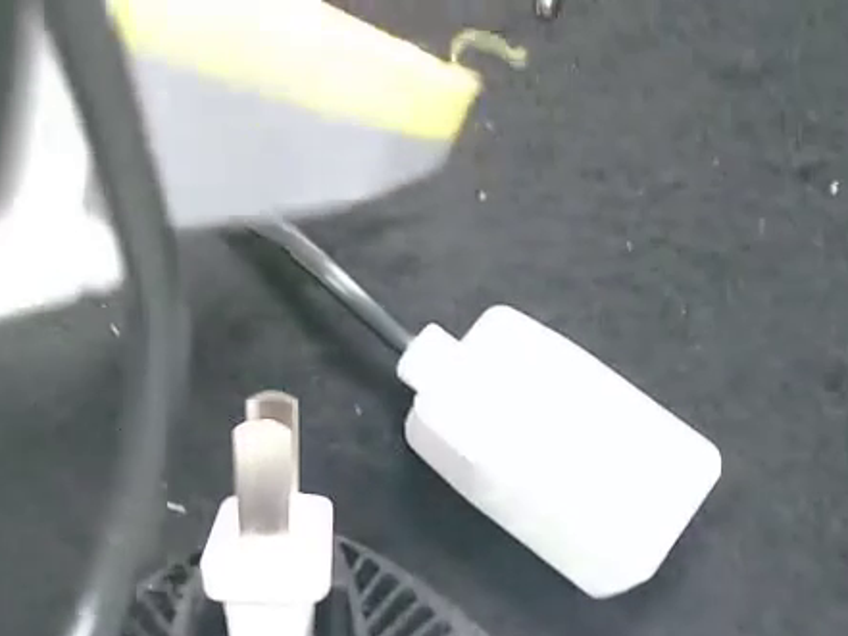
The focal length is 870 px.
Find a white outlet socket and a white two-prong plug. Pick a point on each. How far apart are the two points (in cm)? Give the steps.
White outlet socket: pixel (564, 452), depth ≈ 14.4 cm
White two-prong plug: pixel (260, 558), depth ≈ 10.8 cm
Difference in the image plane ≈ 4.9 cm
Depth difference = 14.4 - 10.8 = 3.6 cm
Distance = √(difference in the image plane² + depth difference²) = √(4.9² + 3.6²) = 6.1 cm
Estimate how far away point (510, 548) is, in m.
0.159
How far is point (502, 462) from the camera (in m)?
0.144
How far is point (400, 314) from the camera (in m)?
0.174
